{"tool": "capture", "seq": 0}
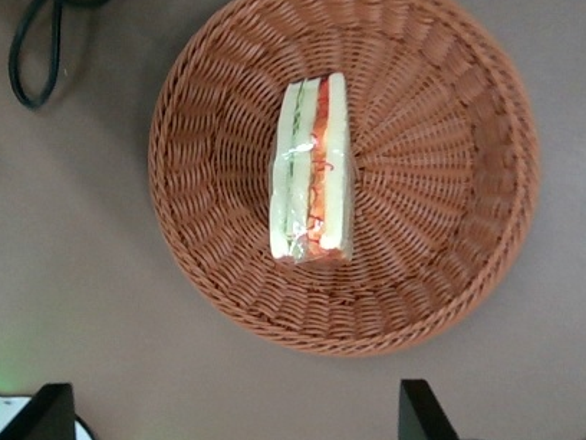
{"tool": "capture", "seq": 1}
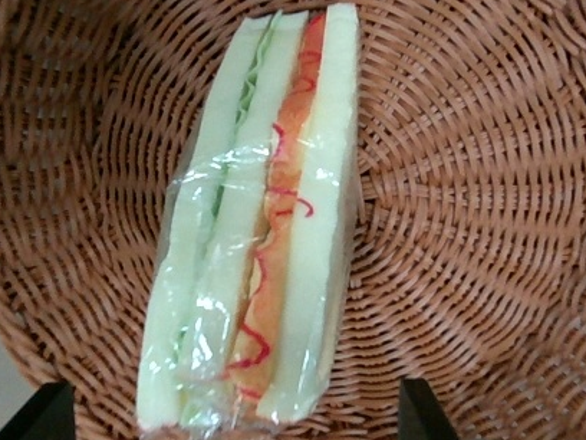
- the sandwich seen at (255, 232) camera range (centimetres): 16.3
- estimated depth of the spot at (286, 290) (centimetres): 15.4
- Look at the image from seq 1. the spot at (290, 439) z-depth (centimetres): 26.1
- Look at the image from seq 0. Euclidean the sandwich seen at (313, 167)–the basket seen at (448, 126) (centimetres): 12.4
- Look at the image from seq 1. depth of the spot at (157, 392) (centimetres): 14.7
